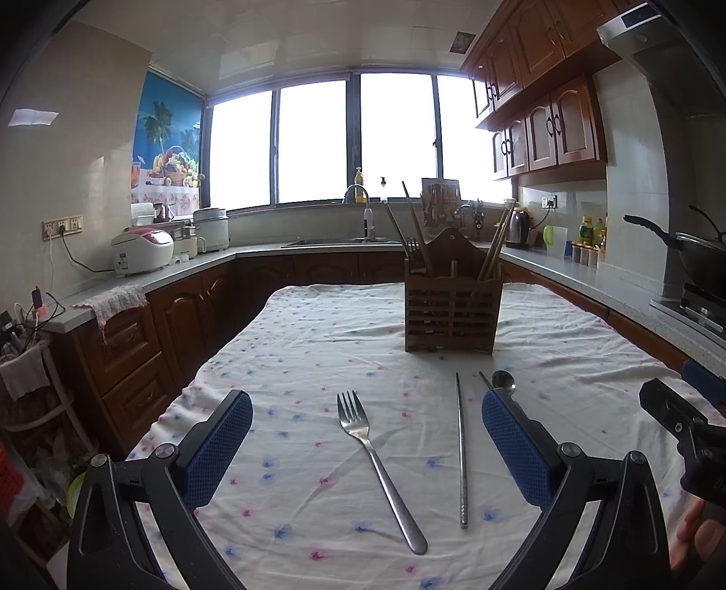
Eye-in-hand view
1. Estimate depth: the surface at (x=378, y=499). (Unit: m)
Around 0.197 m.
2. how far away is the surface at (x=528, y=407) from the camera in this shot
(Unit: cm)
It's about 29.9 cm away.
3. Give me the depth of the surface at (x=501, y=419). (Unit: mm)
The depth is 88 mm.
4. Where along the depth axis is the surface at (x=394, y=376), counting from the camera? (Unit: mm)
Estimated at 389 mm.
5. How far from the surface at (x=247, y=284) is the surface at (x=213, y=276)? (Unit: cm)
Estimated: 27.7 cm.
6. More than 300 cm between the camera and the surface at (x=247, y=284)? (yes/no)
No.
